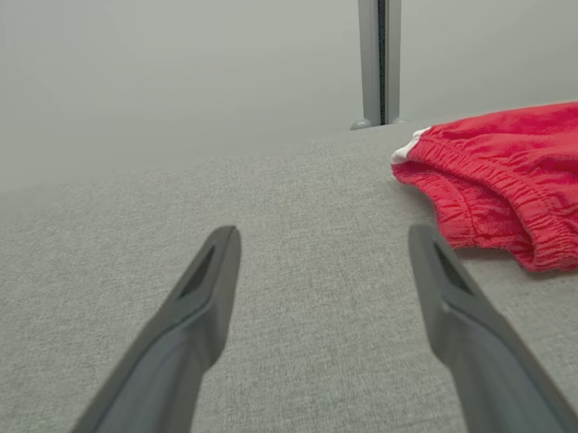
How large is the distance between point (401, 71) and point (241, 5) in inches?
10.64

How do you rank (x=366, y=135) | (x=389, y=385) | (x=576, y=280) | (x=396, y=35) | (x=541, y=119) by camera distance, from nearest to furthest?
(x=389, y=385) → (x=576, y=280) → (x=541, y=119) → (x=366, y=135) → (x=396, y=35)

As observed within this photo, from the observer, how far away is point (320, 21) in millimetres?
637

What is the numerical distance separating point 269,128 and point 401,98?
23.2 centimetres

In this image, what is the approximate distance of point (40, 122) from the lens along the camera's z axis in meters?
0.709

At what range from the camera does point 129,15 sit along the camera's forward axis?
2.047 ft

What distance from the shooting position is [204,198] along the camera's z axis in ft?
1.088

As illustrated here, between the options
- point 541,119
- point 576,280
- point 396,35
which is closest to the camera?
point 576,280

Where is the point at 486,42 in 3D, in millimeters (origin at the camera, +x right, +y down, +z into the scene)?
(322, -286, 653)

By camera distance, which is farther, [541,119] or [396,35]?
[396,35]

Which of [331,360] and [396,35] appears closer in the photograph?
[331,360]

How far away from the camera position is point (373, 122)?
744mm

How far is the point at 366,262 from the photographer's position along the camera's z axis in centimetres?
23.7

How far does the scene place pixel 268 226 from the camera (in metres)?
0.282

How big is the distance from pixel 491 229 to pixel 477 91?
0.577m

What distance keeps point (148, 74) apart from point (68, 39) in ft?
0.380

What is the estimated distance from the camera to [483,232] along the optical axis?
21.9cm

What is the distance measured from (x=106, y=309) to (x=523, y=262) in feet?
0.743

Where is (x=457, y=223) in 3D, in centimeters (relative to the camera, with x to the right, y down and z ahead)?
(9.1, 0.4, 22.1)

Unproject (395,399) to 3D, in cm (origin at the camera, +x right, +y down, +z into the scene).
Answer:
(4.4, 7.5, 17.1)

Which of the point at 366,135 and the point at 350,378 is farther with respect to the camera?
the point at 366,135

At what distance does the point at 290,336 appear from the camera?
205 millimetres

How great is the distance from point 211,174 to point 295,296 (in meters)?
0.185
